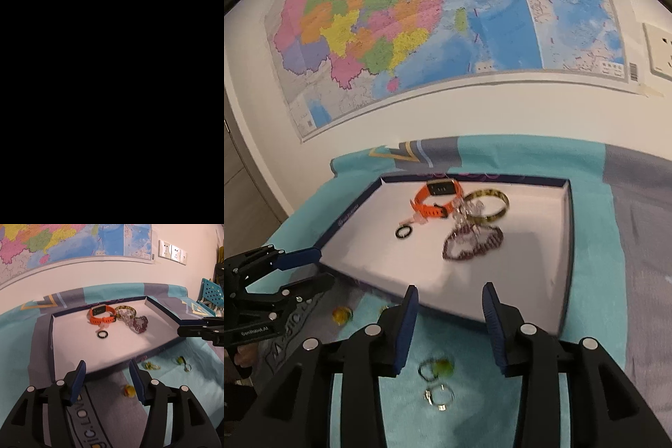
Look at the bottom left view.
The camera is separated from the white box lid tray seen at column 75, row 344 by 20 centimeters.
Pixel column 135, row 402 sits 13 centimeters from the camera.
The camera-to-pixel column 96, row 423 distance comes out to 10 centimeters.
